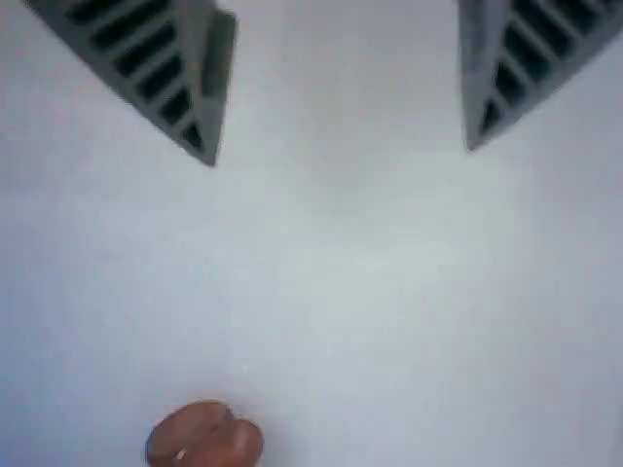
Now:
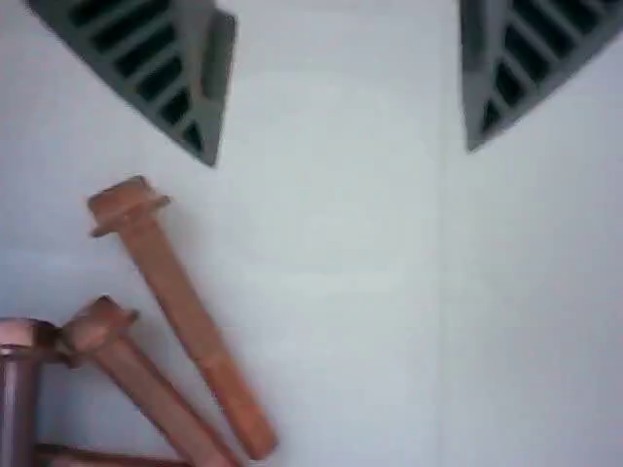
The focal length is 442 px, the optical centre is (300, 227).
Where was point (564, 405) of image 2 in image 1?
out of view
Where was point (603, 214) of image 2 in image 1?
out of view
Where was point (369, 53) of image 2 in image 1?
out of view
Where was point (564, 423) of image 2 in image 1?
out of view
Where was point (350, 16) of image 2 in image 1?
out of view
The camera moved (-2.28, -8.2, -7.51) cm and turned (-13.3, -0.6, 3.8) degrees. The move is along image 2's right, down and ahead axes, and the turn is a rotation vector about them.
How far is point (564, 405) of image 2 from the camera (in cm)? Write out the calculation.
Match in image 1: out of view, so can't triangulate
Estimated depth ≈ 23.5 cm
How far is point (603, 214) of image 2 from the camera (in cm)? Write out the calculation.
Match in image 1: out of view, so can't triangulate
Estimated depth ≈ 23.4 cm
